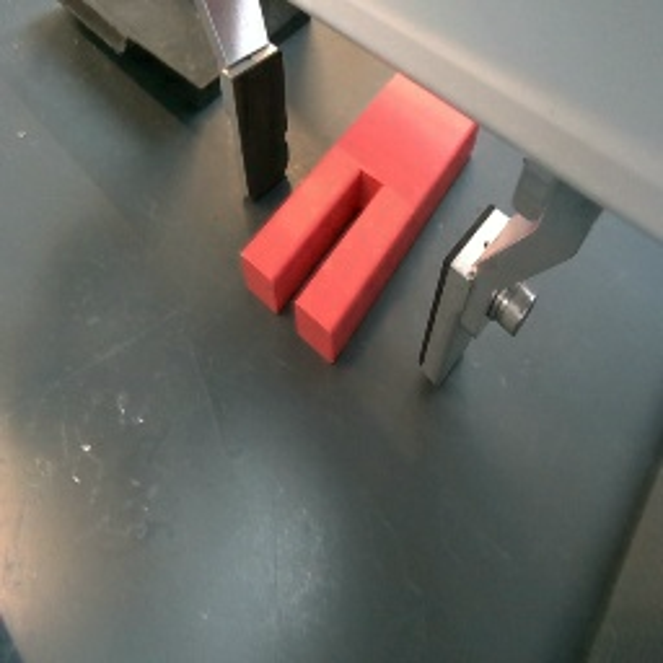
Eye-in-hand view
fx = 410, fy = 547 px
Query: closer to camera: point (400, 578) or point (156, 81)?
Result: point (400, 578)
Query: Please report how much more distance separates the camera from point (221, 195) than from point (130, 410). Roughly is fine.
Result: roughly 38 mm
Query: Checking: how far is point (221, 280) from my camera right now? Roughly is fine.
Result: roughly 152 mm
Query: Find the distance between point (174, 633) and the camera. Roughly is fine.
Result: roughly 106 mm
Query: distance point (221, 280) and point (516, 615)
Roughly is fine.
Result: roughly 123 mm
